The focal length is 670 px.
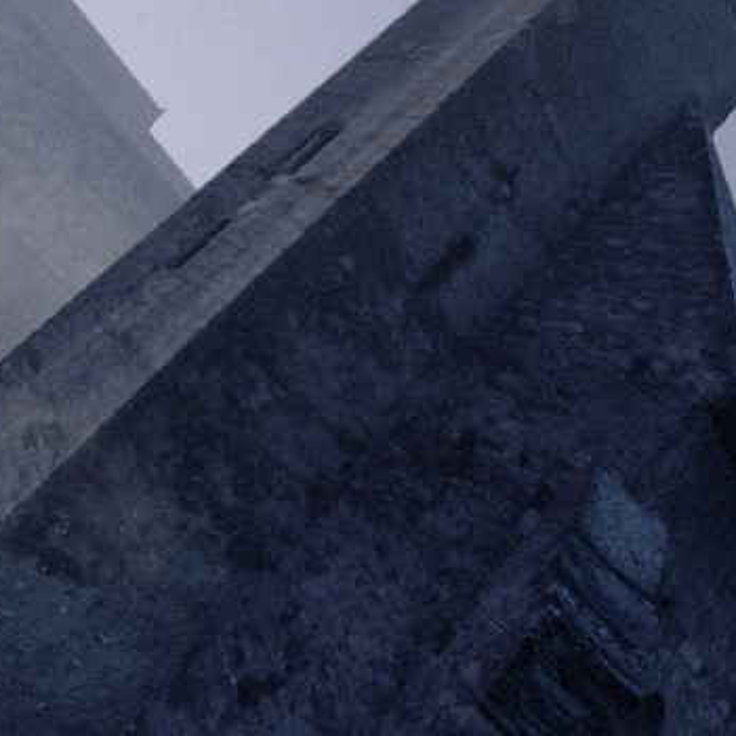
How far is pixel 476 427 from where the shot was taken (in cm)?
685

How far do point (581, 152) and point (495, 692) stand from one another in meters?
5.74

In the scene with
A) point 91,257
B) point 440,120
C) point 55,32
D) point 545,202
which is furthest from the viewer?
point 55,32

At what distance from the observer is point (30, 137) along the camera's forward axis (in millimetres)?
23825

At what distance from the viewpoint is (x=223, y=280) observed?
628cm

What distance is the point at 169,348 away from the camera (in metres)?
5.93

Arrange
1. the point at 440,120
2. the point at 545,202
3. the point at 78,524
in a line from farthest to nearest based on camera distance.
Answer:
the point at 545,202 > the point at 440,120 > the point at 78,524

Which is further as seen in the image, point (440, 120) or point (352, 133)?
point (352, 133)

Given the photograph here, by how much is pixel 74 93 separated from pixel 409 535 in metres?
27.3

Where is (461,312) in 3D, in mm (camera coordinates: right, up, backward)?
(1007, 653, -7362)

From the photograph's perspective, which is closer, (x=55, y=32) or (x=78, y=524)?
(x=78, y=524)

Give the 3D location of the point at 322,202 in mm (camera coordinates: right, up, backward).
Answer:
(-440, 1611, -6284)

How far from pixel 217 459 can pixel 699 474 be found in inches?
166

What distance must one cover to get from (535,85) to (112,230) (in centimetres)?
2324

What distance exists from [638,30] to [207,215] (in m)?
5.52

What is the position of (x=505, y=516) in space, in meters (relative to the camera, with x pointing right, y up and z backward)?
(1.16, -1.20, -6.04)

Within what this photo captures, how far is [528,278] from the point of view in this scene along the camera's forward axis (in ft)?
25.4

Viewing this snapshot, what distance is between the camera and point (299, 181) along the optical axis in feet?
22.8

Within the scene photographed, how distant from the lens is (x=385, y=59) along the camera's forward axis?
8252mm

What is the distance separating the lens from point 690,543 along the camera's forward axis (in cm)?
638

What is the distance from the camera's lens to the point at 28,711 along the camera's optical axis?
20.1ft

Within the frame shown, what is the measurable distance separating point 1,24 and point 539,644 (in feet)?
95.9
